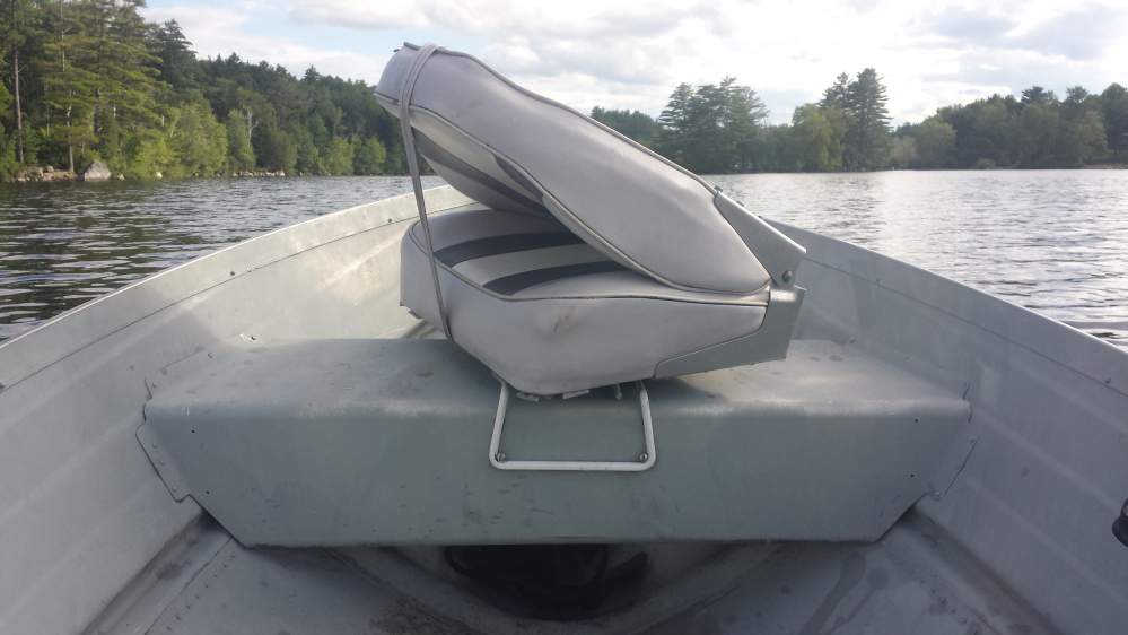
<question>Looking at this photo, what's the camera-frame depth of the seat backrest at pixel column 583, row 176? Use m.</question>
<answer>approx. 0.945 m</answer>
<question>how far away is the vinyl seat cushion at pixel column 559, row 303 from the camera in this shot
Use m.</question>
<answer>approx. 0.948 m</answer>
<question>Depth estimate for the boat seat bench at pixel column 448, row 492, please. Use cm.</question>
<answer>approx. 102.9 cm</answer>
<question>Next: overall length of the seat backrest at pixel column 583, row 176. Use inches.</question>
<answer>approx. 20.5 in</answer>
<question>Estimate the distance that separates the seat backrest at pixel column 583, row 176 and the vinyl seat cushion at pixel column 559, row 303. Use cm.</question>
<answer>approx. 14.4 cm</answer>
